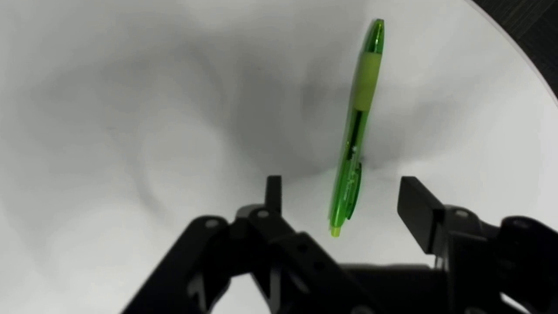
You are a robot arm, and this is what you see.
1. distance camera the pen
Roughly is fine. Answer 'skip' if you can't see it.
About 7 in.
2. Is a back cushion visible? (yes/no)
No.
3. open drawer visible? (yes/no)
No.
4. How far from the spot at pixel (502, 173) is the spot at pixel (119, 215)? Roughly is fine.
About 10 in.
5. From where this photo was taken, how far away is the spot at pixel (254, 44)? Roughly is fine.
About 7 in.
